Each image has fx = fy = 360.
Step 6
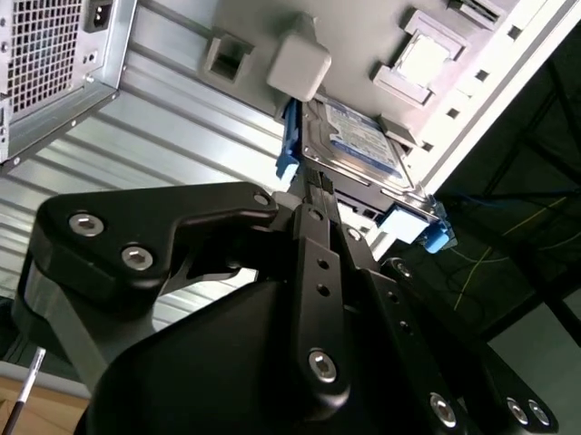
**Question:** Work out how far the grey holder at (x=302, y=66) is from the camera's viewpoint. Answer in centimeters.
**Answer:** 18.9 cm

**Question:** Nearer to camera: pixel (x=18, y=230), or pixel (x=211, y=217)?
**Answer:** pixel (x=211, y=217)

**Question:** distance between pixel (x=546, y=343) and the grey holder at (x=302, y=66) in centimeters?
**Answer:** 185.5 cm

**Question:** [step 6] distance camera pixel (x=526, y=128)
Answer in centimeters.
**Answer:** 117.3 cm

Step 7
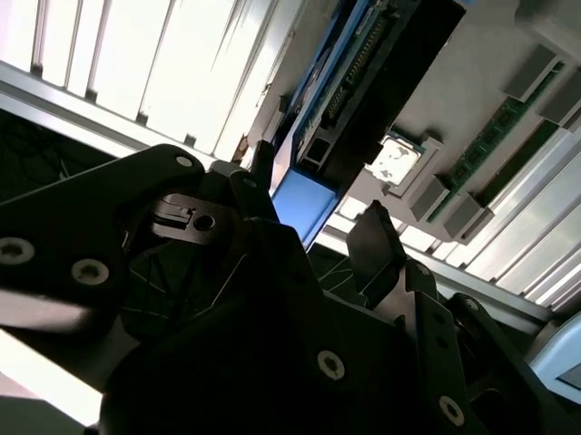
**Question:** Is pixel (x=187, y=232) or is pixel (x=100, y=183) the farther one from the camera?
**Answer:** pixel (x=187, y=232)

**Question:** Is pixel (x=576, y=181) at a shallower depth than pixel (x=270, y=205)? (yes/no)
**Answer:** no

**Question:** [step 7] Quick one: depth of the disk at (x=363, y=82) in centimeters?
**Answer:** 11.5 cm

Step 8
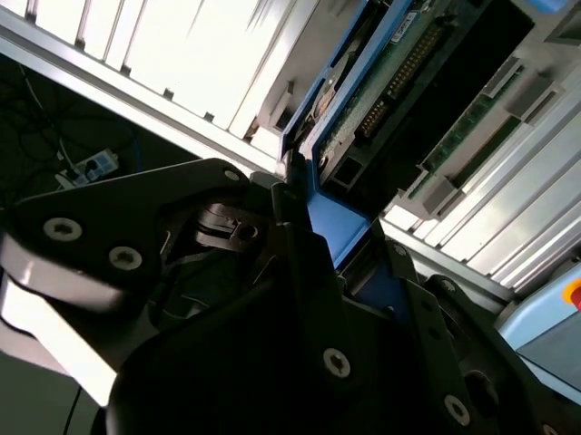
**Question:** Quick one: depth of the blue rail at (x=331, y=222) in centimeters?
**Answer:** 12.9 cm

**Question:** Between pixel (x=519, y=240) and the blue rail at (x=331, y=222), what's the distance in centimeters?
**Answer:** 35.6 cm

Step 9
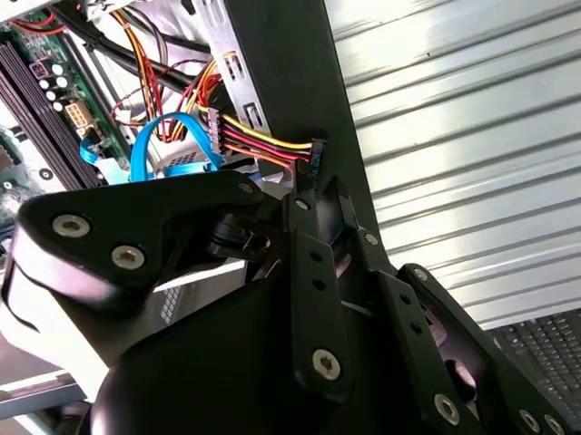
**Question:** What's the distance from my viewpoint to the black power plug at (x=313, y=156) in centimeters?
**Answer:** 15.8 cm

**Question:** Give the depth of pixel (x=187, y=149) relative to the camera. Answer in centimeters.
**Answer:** 33.3 cm

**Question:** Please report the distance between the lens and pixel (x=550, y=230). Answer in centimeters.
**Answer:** 40.9 cm

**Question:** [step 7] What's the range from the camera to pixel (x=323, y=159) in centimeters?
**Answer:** 12.8 cm

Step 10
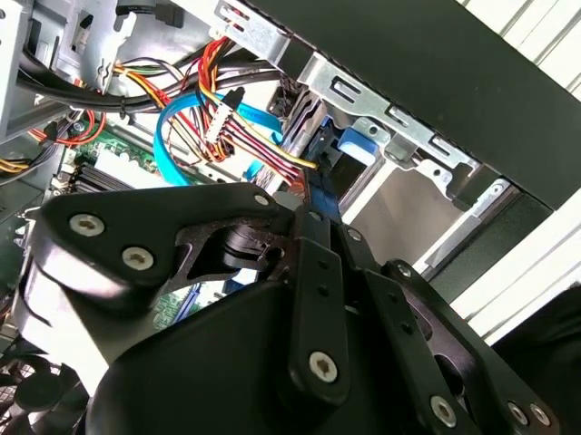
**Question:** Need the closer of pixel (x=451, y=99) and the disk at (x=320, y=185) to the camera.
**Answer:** pixel (x=451, y=99)

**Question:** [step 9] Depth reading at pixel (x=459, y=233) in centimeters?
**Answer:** 41.0 cm

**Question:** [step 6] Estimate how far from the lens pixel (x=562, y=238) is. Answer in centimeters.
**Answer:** 141.6 cm

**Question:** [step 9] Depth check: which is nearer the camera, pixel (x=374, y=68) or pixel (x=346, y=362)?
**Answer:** pixel (x=346, y=362)

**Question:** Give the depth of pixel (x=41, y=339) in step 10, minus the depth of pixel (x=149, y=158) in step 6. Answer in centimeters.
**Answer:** -30.5 cm

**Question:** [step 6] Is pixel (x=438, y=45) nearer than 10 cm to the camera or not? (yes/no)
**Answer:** no

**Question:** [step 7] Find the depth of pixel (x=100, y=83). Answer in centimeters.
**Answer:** 26.4 cm

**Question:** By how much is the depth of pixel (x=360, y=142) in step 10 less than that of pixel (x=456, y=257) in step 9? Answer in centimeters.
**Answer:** 27.3 cm

